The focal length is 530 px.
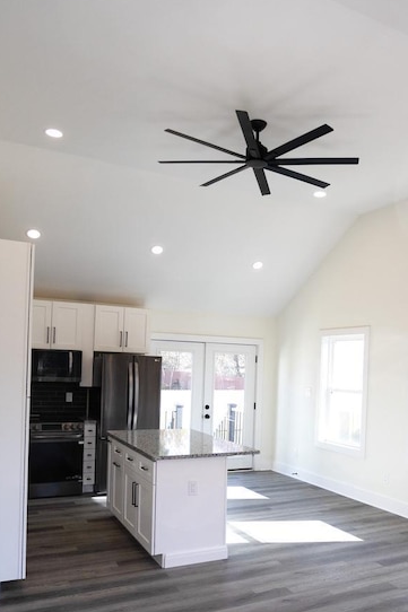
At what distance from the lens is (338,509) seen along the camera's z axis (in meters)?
5.68

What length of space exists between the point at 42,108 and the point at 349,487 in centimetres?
522

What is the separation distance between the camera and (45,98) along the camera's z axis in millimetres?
4320

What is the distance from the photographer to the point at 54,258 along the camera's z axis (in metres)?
6.56

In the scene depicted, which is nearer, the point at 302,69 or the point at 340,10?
the point at 340,10

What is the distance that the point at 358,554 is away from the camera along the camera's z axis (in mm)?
4207

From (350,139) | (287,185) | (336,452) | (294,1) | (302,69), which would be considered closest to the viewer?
(294,1)

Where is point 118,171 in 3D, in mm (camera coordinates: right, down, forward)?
(-834, -1326, 5607)

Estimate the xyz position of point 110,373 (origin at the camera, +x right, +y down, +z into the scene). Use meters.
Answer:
(-1.12, 0.84, 6.55)

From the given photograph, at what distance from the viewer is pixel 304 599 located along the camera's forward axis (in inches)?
133

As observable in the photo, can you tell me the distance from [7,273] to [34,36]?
146cm

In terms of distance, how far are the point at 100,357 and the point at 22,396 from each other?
9.64 feet

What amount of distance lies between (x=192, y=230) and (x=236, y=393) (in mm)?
2918

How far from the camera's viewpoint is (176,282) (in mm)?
7306

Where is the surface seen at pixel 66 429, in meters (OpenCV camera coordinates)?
(-1.63, 1.51, 6.42)

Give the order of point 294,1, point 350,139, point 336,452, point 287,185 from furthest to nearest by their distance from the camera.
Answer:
1. point 336,452
2. point 287,185
3. point 350,139
4. point 294,1

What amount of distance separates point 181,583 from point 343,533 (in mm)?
1885

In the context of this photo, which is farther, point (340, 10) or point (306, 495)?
point (306, 495)

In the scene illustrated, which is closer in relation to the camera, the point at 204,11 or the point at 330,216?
the point at 204,11

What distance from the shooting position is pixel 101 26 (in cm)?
334

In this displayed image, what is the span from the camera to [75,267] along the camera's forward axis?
673 centimetres

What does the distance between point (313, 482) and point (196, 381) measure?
2274 millimetres

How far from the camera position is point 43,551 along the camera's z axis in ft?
14.5
